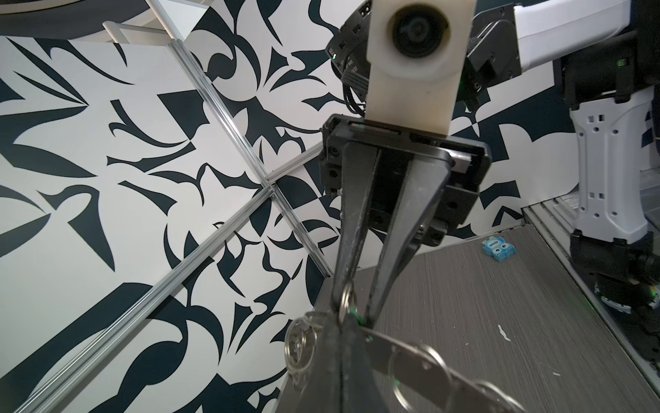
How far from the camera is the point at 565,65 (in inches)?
12.48

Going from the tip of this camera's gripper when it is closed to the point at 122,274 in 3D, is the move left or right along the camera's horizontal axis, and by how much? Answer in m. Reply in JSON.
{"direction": "left", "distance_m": 0.437}

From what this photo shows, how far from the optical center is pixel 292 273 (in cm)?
85.9

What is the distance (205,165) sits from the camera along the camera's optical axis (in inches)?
27.50

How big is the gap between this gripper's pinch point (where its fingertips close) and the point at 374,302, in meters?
0.019

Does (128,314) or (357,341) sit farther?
(128,314)

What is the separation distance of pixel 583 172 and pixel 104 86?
37.91 inches

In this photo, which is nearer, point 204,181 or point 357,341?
point 357,341

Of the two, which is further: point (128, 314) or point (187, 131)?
point (187, 131)

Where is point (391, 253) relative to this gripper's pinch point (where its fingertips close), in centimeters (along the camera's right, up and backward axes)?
(2.4, 2.8, -0.8)

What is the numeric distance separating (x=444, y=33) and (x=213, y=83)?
0.891m

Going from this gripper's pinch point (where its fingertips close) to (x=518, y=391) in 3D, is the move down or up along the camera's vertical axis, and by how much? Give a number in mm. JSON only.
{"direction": "down", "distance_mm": 249}

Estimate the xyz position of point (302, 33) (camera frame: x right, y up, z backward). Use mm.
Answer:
(-99, 423, -636)

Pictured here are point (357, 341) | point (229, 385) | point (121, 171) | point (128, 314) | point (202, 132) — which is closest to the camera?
point (357, 341)

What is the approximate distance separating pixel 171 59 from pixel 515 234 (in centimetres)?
112.2

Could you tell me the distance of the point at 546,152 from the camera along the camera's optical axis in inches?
23.88

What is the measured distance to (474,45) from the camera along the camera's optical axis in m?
0.183

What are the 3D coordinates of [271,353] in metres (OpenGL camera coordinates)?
(-0.199, -0.431, -0.680)

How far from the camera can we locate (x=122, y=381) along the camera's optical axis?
0.421 meters

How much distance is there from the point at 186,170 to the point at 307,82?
1.376ft

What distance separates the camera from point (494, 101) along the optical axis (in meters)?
0.590

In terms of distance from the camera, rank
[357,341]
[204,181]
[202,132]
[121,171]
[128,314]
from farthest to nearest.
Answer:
[202,132]
[204,181]
[121,171]
[128,314]
[357,341]

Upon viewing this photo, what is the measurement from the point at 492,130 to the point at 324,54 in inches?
19.52

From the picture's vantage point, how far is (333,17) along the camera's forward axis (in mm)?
600

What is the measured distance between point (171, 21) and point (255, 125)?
0.521 metres

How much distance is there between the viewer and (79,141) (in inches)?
18.60

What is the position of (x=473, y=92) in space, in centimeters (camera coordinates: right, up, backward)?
(11.3, 8.2, -19.3)
